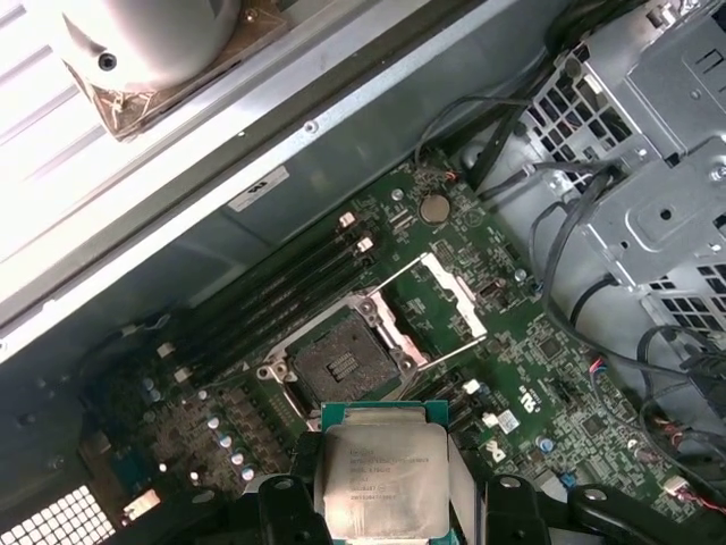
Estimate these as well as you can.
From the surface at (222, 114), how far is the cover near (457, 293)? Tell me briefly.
Approximately 223 mm.
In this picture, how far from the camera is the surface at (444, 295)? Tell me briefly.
Approximately 309 mm.
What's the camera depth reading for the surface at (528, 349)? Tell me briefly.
I'd estimate 305 mm.
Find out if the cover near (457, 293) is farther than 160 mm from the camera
yes
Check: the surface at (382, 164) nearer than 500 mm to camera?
yes
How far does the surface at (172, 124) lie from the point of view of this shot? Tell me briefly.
345 mm or so.
